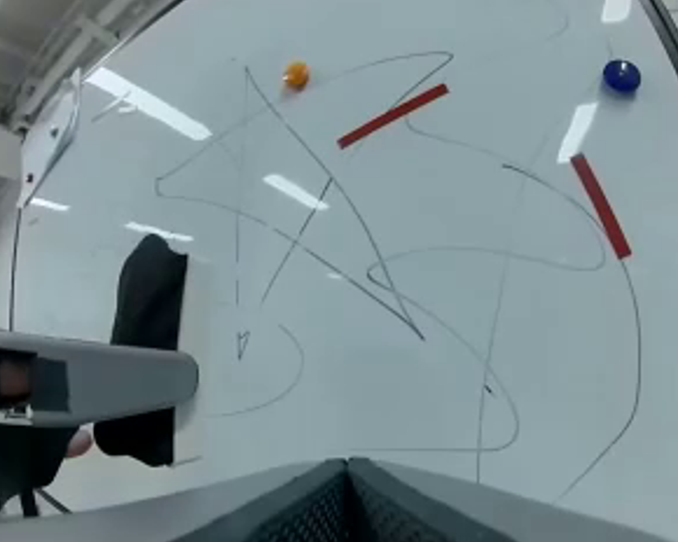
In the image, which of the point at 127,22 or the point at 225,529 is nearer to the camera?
the point at 225,529

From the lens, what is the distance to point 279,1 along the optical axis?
1.262ft

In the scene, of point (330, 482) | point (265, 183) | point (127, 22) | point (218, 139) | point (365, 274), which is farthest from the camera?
point (127, 22)

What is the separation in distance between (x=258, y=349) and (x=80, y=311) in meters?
0.378

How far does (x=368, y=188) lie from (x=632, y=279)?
21.2 cm

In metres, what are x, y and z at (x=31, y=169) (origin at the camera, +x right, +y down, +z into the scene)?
(-0.769, -0.261, 0.710)

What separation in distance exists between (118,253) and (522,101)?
51.3 cm

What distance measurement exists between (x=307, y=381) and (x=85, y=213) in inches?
19.67

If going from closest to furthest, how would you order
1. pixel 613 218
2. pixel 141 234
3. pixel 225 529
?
pixel 225 529, pixel 613 218, pixel 141 234

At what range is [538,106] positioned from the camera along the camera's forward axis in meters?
0.239

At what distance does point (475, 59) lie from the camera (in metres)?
0.266

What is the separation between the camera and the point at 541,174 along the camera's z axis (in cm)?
23.3

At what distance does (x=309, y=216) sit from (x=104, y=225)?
0.374 metres

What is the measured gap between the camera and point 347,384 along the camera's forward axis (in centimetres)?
27.9

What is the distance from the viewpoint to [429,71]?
283mm

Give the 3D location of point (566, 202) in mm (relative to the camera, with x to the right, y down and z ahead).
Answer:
(161, -50, 223)

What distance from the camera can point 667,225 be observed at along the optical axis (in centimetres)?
18.8

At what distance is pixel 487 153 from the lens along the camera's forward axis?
0.253 m

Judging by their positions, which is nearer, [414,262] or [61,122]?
[414,262]

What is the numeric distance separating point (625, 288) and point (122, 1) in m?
2.366

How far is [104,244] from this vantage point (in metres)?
0.477

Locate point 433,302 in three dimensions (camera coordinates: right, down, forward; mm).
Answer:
(71, 23, 257)
